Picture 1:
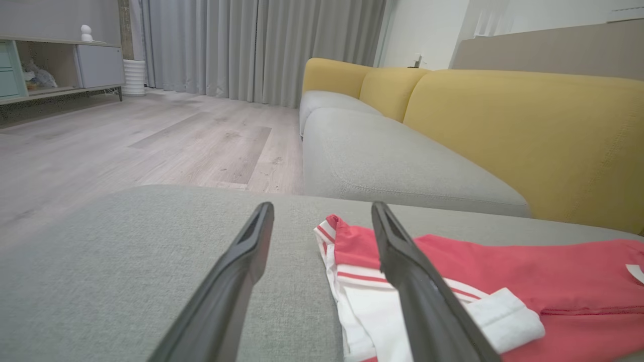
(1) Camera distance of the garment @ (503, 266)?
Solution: 23.9cm.
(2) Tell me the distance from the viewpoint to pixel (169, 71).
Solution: 311.9cm.
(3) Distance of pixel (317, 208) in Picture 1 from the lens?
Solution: 34.8cm.
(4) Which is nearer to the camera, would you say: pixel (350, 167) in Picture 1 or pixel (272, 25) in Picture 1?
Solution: Pixel (350, 167) in Picture 1.
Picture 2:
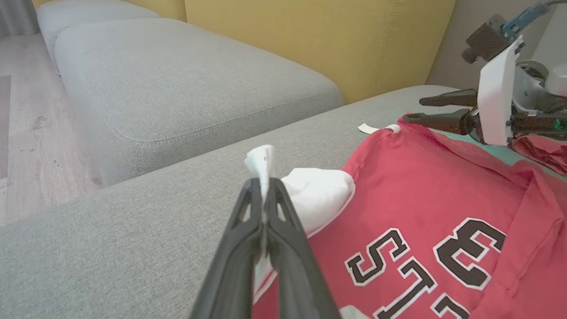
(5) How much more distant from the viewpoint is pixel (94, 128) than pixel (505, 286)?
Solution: 31.4cm.
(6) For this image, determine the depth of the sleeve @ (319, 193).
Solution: 16.3cm.
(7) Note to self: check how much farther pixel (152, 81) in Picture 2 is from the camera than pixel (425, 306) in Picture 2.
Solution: 36.6cm.
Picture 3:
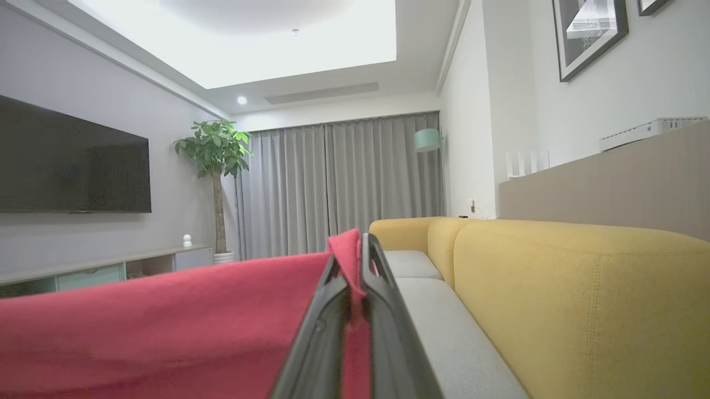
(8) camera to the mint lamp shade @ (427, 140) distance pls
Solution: 305.6cm.
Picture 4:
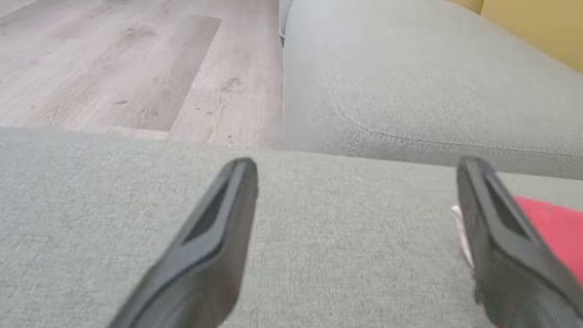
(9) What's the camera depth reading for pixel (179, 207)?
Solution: 31.7cm.
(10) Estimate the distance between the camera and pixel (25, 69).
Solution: 144.8cm.
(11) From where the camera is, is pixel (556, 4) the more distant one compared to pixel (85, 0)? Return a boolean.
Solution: False
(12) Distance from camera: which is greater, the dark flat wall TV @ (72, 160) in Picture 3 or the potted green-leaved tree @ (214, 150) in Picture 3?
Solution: The potted green-leaved tree.
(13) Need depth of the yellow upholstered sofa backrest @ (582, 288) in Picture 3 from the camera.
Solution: 47.0cm.
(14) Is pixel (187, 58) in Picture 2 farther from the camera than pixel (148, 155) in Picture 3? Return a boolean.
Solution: False
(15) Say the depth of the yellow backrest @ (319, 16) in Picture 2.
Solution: 74.6cm.
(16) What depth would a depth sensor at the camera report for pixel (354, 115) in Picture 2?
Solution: 46.2cm.
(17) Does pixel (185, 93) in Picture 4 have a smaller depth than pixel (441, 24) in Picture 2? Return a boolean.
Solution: False
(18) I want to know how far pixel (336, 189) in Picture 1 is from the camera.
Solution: 56.7cm.
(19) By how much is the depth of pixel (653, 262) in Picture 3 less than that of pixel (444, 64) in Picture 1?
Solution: 126.2cm.
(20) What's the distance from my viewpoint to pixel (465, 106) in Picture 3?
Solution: 225.7cm.
